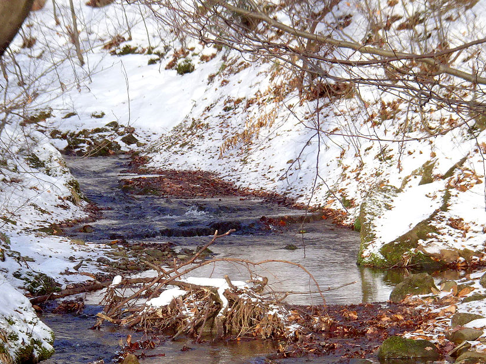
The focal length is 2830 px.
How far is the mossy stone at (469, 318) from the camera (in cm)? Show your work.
Edges: (450, 321), (484, 316)
True span ~ 22.8 cm
Span in the image = sqrt((484 - 450)**2 + (321 - 316)**2) = 34 px
Depth = focal length * true span / span in the image = 2830 * 22.8 / 34 = 1897.8 cm
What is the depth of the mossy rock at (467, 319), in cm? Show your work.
Edges: (450, 321), (484, 316)
True span ~ 22.9 cm
Span in the image = sqrt((484 - 450)**2 + (321 - 316)**2) = 34 px
Depth = focal length * true span / span in the image = 2830 * 22.9 / 34 = 1906.1 cm
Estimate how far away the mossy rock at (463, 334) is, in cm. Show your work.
Edges: (447, 338), (482, 330)
True span ~ 23.7 cm
Span in the image = sqrt((482 - 447)**2 + (338 - 330)**2) = 36 px
Depth = focal length * true span / span in the image = 2830 * 23.7 / 36 = 1863.1 cm
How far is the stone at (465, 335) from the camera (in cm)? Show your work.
Edges: (447, 337), (483, 331)
True span ~ 23.4 cm
Span in the image = sqrt((483 - 447)**2 + (337 - 331)**2) = 36 px
Depth = focal length * true span / span in the image = 2830 * 23.4 / 36 = 1839.5 cm
